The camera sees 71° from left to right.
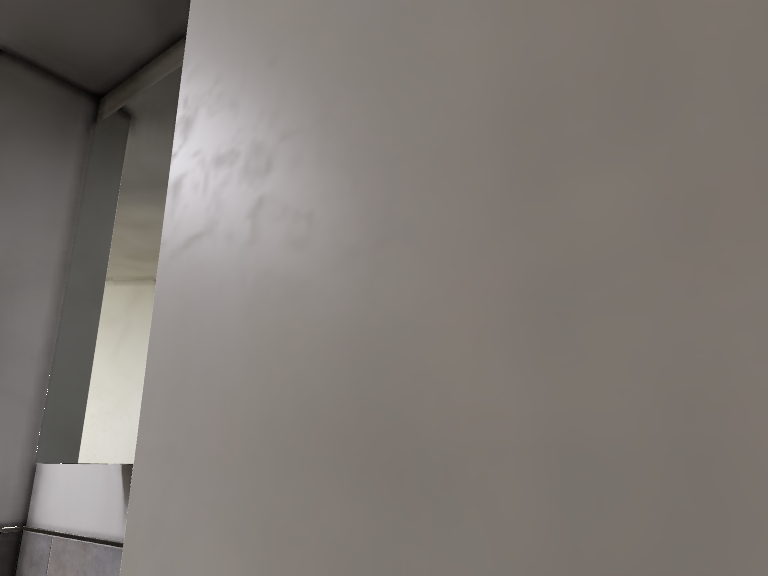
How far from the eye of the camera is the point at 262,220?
32.4cm

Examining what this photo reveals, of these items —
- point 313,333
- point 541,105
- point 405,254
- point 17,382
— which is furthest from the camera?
point 17,382

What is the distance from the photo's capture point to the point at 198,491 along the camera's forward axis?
30.0 cm

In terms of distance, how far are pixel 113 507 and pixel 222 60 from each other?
39.89 inches

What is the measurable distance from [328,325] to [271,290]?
0.168 feet

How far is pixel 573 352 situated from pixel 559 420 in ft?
0.082

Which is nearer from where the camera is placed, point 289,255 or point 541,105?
point 541,105

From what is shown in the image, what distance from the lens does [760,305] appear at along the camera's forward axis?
165 millimetres

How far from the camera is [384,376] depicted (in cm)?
24.3

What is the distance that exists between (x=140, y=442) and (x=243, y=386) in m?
0.102

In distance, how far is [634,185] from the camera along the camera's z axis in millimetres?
196

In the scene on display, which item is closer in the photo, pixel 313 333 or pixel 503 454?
pixel 503 454

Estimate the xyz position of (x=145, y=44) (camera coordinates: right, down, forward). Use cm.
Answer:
(-63.0, -64.3, 141.8)

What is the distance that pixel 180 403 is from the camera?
329mm

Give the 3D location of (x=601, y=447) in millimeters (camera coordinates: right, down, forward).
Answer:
(74, 54, 182)

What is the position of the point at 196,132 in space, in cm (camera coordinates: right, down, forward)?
(-13.8, -11.5, 39.6)

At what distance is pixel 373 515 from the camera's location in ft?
0.752

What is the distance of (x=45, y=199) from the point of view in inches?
57.26

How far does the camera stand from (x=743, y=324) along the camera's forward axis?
166mm

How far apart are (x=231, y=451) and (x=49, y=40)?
154.9 centimetres

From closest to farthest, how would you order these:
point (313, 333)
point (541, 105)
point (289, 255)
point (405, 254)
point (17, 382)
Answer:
point (541, 105)
point (405, 254)
point (313, 333)
point (289, 255)
point (17, 382)

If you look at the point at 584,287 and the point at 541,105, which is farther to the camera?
the point at 541,105

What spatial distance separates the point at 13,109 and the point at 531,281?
167.3 centimetres
